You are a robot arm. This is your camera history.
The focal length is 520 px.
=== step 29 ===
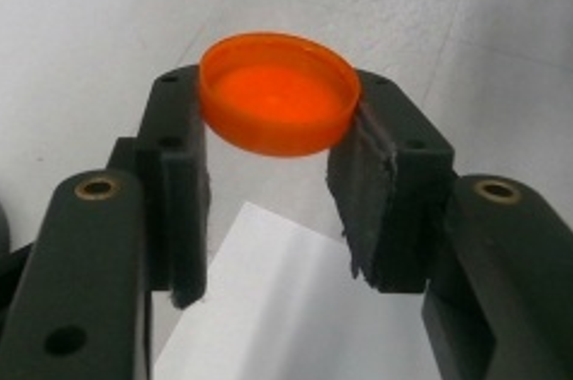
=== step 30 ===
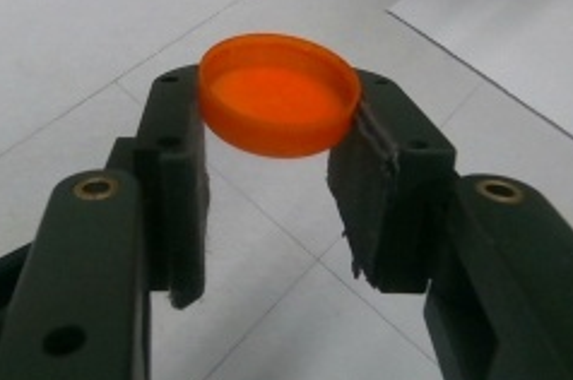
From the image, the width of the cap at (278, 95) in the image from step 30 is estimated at 32 mm.
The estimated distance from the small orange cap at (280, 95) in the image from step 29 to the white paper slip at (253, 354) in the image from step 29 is 77 mm.
